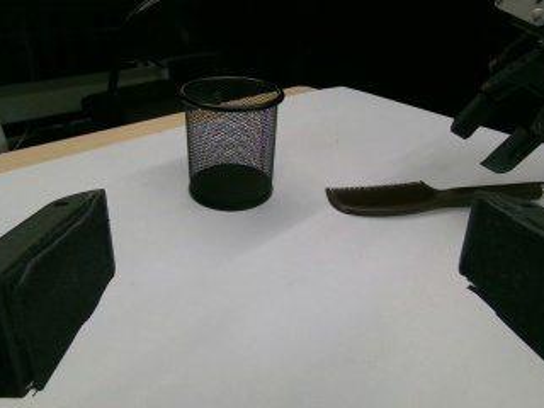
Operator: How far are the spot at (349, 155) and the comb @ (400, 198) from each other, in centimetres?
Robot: 11.0 cm
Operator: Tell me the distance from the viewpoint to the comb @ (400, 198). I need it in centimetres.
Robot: 36.2 cm
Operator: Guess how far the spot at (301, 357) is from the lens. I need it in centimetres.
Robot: 21.6 cm
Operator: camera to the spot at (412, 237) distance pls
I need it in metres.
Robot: 0.323 m
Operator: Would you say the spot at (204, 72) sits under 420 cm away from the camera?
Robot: Yes
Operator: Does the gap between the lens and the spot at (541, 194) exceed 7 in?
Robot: Yes
